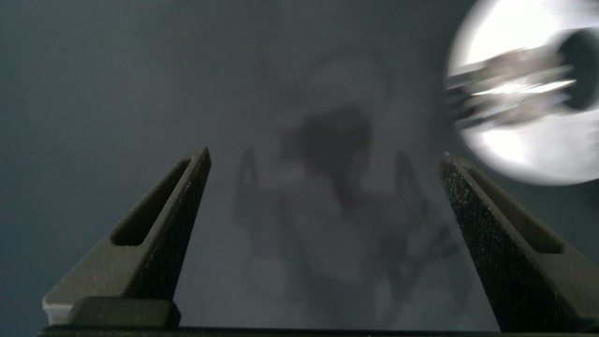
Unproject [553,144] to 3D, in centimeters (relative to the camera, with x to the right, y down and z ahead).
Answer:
(16.2, -1.5, 19.2)

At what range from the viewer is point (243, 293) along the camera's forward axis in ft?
0.717

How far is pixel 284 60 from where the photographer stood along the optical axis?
0.639ft

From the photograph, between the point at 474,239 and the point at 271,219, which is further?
the point at 271,219

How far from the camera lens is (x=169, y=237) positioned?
8.5cm

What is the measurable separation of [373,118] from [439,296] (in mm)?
134

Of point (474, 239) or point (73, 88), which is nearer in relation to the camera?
point (474, 239)

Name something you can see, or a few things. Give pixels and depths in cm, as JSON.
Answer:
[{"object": "white disc", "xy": [538, 150], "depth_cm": 19.3}]

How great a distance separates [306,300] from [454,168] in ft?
0.496

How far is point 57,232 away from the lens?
0.217 meters

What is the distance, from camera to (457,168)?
0.110 meters

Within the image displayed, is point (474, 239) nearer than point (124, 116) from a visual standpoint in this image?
Yes

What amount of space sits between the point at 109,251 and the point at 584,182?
262mm

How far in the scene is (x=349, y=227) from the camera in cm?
20.9

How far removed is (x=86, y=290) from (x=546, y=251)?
0.367 feet

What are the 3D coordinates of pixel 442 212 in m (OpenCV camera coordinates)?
(0.097, 0.030, 0.205)

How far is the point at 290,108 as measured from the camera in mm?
199

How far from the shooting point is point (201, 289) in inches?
8.64
